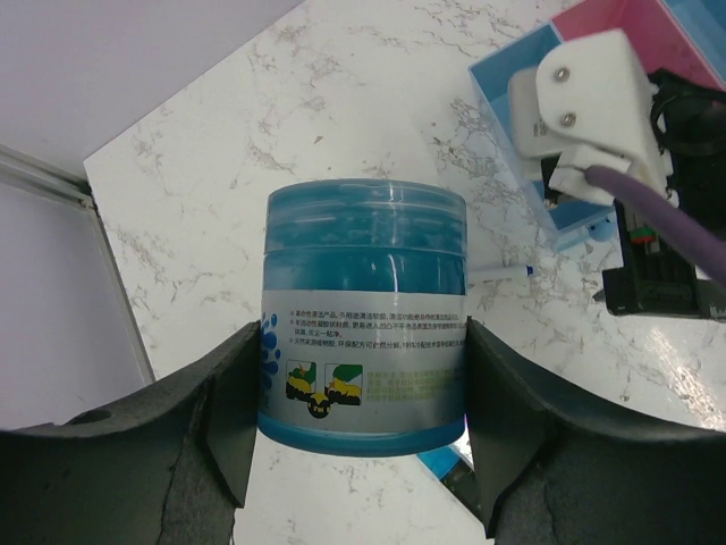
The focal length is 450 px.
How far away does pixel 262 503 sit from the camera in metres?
0.436

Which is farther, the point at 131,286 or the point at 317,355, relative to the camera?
the point at 131,286

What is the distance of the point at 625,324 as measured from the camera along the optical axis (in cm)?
37.5

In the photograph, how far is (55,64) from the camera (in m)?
0.458

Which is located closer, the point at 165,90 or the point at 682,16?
the point at 682,16

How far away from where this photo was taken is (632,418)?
0.071 metres

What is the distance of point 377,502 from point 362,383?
1.146ft

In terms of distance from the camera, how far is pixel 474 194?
0.430 metres

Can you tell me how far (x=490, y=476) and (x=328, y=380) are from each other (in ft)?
0.151

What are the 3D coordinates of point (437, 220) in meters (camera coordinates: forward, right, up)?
(0.118, 0.018, 0.014)

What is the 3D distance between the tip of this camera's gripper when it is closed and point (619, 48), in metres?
0.142

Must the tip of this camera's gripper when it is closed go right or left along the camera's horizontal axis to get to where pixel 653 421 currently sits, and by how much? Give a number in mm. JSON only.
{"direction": "right", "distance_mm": 47}

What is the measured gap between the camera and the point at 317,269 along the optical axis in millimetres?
114

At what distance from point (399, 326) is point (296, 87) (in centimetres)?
46.6

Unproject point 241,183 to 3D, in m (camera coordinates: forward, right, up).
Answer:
(0.507, -0.146, 0.103)

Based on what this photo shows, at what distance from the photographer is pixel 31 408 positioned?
1.331 ft

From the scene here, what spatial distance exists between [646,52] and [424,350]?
0.404m

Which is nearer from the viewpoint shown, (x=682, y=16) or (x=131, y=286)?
(x=682, y=16)

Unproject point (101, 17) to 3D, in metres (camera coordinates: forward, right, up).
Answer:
(0.440, -0.268, 0.256)

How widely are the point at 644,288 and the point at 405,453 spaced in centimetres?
14.9

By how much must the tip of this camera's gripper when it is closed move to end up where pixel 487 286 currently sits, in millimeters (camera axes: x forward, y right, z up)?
(262, 111, 7)

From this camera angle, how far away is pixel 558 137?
0.174 meters

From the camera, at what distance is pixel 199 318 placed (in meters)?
0.492

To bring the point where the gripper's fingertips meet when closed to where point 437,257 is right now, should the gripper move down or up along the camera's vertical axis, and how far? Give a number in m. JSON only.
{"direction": "up", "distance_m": 0.023}

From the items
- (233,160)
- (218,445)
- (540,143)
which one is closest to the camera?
(218,445)

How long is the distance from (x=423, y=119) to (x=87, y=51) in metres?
0.360

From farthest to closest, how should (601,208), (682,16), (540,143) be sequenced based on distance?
(682,16)
(601,208)
(540,143)
